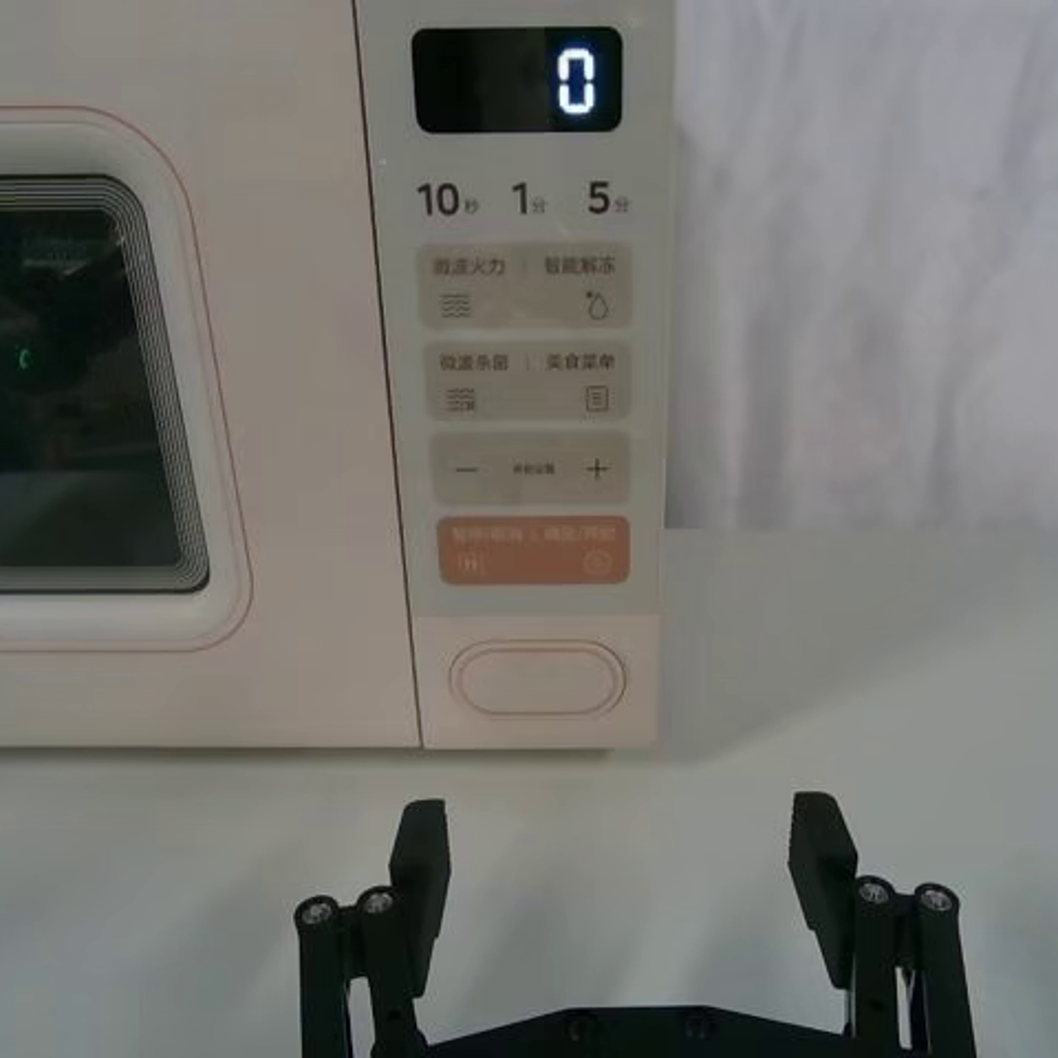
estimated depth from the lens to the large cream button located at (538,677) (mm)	285
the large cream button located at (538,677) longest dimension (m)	0.057
